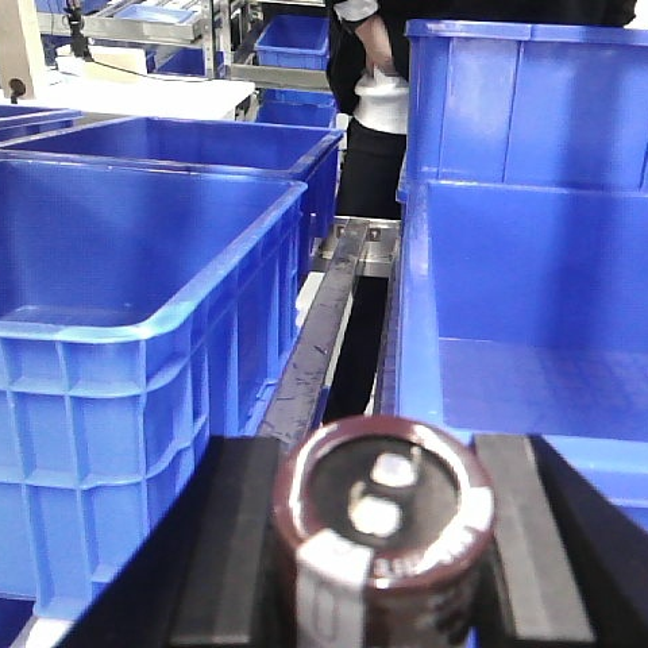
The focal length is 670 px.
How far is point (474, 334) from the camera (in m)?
0.672
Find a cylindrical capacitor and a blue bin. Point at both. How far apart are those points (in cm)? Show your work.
Cylindrical capacitor: at (384, 502), depth ≈ 8.7 cm
Blue bin: at (120, 300), depth ≈ 68.8 cm
Gap in the image plane ≈ 26.5 cm
Depth gap = 68.8 - 8.7 = 60.1 cm
Total distance = sqrt(gap in the image plane^2 + depth gap^2) = sqrt(26.5^2 + 60.1^2) = 65.7 cm
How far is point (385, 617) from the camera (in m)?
0.077
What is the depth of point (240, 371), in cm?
44.3
